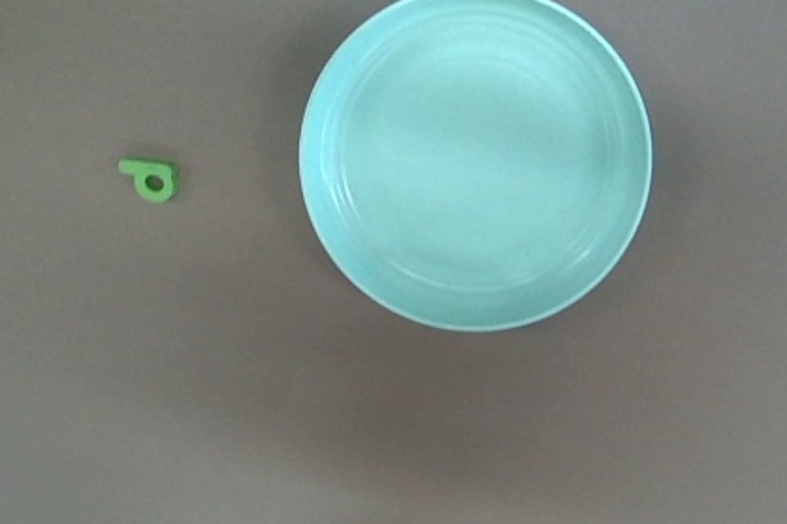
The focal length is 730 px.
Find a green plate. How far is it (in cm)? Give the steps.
Pixel: (475, 157)
Edge pixels: (298, 158), (652, 158)
Size in pixels = 652 - 298 = 354 px
Real size ≈ 19.9 cm
Distance = focal length × real size / size in pixels = 730 × 19.9 / 354 = 41.0 cm
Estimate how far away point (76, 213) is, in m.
0.457
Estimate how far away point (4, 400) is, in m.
0.515
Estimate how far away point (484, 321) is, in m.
0.452
